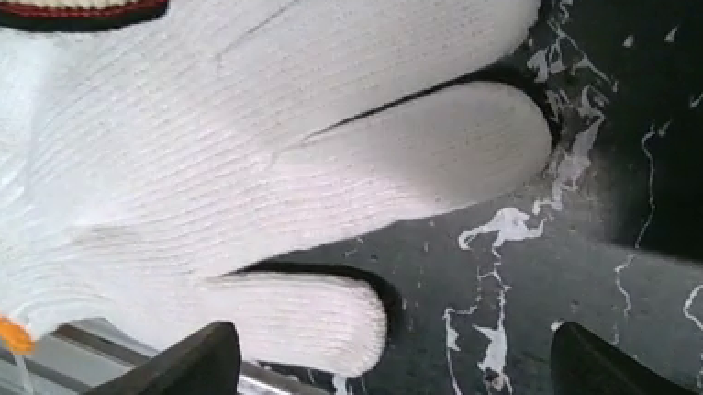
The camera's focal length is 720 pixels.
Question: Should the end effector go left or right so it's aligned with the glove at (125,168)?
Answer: Left, that's it.

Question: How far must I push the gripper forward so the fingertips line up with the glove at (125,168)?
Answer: The glove at (125,168): 6.9 centimetres.

